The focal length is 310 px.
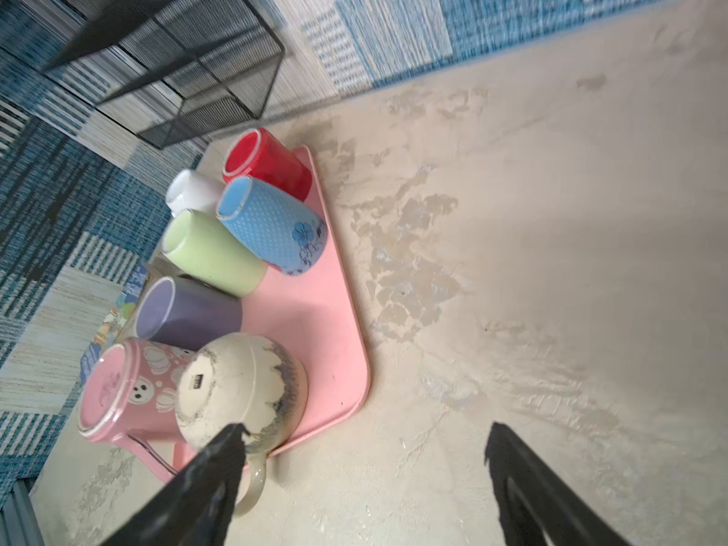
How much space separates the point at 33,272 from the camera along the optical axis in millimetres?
564

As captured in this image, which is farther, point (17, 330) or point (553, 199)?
point (17, 330)

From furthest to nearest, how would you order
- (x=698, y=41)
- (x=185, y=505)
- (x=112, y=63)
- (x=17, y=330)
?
1. (x=112, y=63)
2. (x=17, y=330)
3. (x=698, y=41)
4. (x=185, y=505)

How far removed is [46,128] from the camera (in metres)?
0.561

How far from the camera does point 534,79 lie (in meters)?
0.306

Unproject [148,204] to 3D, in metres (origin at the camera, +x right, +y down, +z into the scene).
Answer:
(-0.491, -0.148, 0.701)

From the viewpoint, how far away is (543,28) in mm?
343

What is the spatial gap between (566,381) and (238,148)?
1.392ft

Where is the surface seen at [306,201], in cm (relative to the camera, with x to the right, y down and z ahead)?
(-8.0, -9.2, 42.5)

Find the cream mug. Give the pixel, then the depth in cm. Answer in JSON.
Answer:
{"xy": [236, 383], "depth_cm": 24.6}

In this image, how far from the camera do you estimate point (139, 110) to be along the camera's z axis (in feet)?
2.189

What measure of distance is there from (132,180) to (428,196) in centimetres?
68.3

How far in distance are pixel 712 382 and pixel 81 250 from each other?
0.883 metres

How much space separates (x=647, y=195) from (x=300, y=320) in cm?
31.9

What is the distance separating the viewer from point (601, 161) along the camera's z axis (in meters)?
0.243

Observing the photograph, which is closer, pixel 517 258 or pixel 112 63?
pixel 517 258

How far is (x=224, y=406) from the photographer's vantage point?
239 mm

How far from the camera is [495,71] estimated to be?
1.104ft
